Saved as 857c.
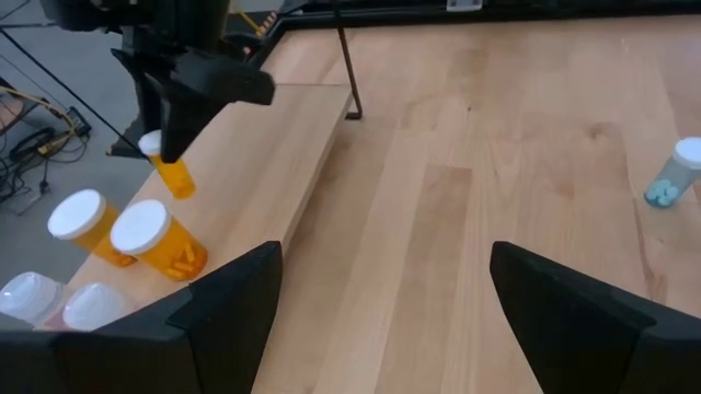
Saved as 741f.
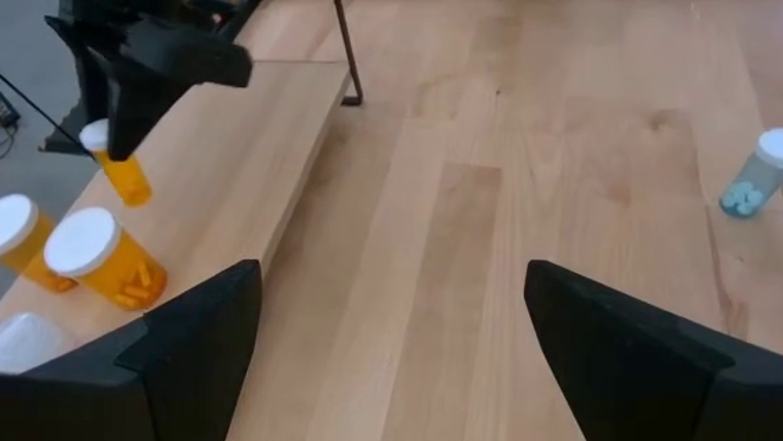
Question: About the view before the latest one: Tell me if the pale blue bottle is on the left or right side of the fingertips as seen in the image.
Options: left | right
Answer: right

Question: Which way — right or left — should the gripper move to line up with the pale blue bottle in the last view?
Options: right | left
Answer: right

